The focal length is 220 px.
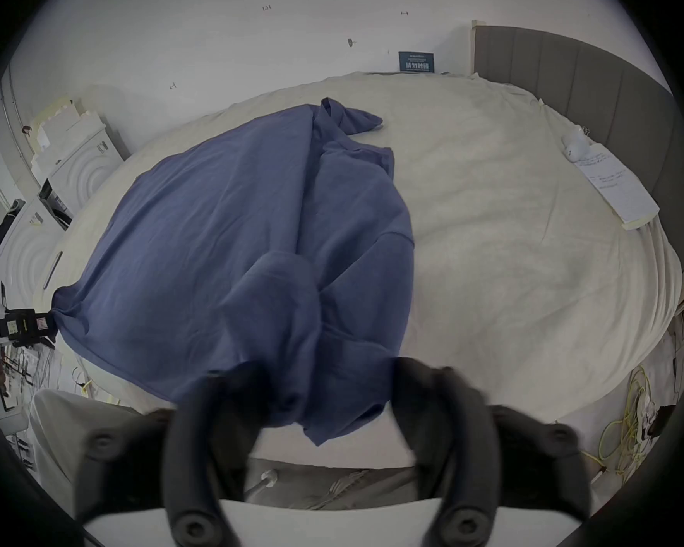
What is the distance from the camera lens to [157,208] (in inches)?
10.81

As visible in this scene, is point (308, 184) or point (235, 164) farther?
point (235, 164)

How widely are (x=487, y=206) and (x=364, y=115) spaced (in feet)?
0.768

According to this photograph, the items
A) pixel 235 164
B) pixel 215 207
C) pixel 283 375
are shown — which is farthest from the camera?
pixel 235 164

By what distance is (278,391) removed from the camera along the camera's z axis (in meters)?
0.080

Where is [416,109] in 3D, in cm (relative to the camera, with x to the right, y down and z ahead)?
(14.9, -31.5, 33.3)

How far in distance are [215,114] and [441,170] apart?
40.70 inches

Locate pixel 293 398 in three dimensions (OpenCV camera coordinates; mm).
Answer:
(-19, 52, 80)

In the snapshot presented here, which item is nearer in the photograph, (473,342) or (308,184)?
(473,342)

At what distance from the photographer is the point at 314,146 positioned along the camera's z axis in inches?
9.80

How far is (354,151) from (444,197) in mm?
114

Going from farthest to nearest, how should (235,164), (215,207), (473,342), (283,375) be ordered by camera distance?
1. (235,164)
2. (215,207)
3. (473,342)
4. (283,375)

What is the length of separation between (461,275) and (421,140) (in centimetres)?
22.3

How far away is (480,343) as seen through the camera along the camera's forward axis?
12.9cm

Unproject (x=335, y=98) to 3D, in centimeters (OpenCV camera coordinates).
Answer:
(-1.2, -43.0, 43.0)

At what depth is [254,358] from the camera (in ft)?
0.270

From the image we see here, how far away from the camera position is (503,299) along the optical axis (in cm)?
14.0

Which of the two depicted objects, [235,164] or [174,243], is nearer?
[174,243]

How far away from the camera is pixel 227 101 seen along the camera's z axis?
83.4 cm

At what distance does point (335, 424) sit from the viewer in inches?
3.19

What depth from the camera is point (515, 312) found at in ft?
0.438

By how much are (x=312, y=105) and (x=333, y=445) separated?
449 millimetres

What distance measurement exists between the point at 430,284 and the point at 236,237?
0.181m
